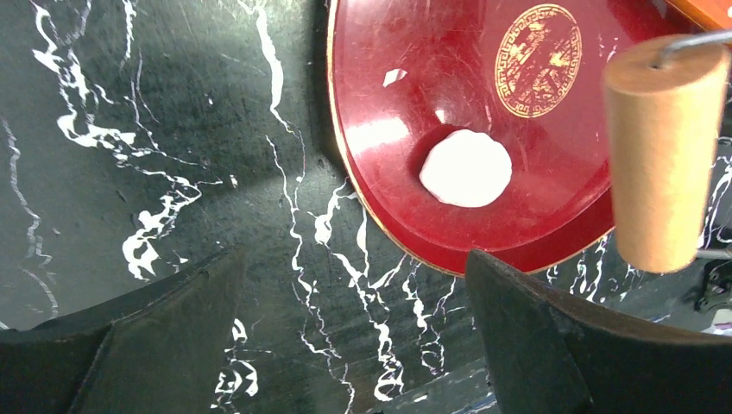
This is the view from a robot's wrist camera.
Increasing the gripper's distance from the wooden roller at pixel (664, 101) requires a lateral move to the left.
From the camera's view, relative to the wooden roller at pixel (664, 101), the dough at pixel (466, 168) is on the left.
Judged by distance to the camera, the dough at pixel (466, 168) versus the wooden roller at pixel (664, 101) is farther.
